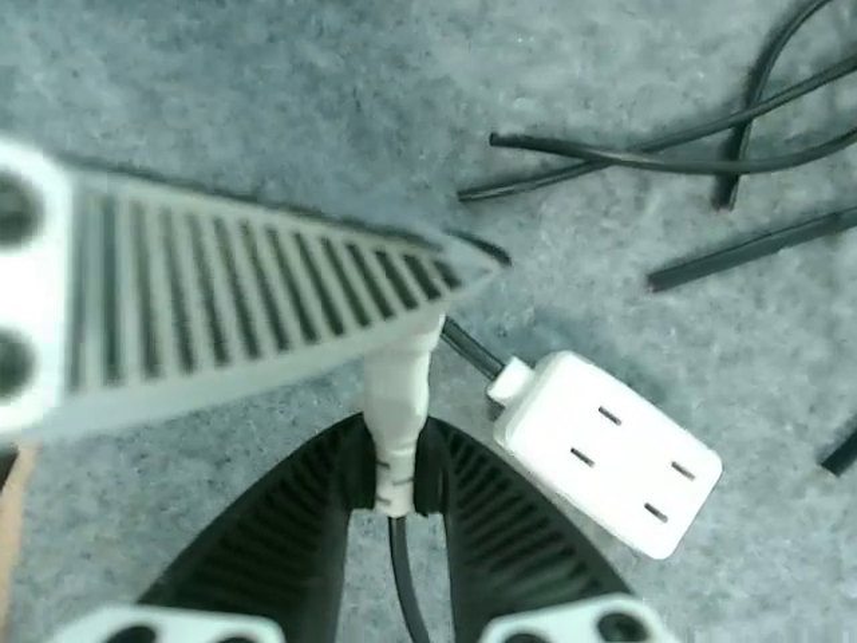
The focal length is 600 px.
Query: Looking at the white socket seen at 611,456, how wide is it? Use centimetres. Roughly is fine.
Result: about 3 cm
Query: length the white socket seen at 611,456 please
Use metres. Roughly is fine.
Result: about 0.05 m
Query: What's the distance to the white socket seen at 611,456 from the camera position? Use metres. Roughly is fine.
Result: about 0.14 m
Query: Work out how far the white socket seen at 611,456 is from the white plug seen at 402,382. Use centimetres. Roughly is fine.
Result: about 7 cm
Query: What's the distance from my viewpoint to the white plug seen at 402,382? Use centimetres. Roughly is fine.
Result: about 9 cm
